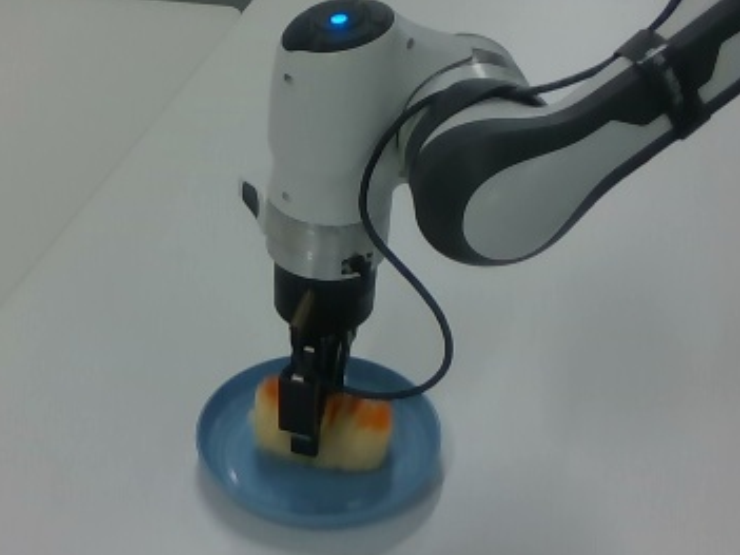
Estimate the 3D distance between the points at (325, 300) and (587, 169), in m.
0.216
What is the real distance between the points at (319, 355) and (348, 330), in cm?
2.9
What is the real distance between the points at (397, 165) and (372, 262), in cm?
7.0
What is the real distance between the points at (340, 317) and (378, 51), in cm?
20.6
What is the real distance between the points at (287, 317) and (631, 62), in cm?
30.1
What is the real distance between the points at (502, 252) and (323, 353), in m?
0.201
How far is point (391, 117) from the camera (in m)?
0.822
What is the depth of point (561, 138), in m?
0.746
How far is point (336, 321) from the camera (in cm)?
91.3
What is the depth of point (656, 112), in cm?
74.7
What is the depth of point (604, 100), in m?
0.741
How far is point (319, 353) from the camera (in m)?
0.930
